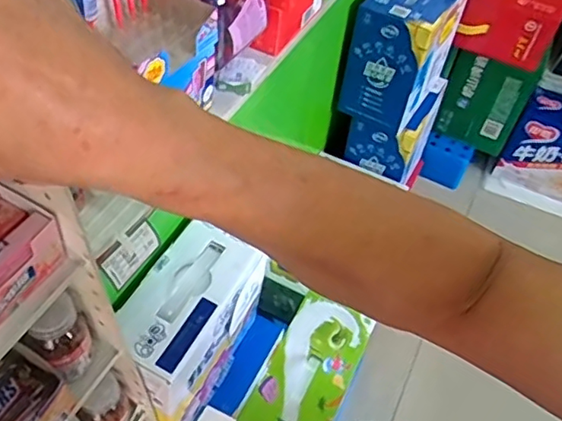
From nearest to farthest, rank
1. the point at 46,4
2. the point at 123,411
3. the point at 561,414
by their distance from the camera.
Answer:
the point at 46,4
the point at 561,414
the point at 123,411

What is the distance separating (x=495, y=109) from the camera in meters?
1.373

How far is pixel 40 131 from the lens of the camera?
0.218 m

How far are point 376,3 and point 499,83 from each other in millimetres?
466

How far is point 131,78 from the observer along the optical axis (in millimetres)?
251

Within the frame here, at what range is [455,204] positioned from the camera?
1.548 meters

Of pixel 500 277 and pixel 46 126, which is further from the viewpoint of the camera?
pixel 500 277

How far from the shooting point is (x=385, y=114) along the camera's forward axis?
112.7 cm

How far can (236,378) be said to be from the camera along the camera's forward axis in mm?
803

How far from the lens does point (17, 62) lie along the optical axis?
207mm

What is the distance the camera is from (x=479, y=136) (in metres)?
1.453

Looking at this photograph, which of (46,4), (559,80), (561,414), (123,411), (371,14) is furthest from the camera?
(559,80)

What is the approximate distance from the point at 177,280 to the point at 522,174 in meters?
1.136

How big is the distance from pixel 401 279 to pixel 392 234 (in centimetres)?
2.7

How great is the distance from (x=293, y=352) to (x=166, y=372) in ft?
1.080

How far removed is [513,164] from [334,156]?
1.674 feet

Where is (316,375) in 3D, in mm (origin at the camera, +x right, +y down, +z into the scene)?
(50, 235, 837)

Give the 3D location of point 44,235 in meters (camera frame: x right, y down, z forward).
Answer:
(-0.169, 0.017, 0.404)

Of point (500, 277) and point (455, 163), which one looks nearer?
point (500, 277)

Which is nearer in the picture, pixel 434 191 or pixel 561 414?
pixel 561 414

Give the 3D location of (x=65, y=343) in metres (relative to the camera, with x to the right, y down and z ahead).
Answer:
(-0.179, 0.110, 0.473)

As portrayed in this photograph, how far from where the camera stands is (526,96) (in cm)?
134.5

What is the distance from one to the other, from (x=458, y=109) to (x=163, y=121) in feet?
4.191
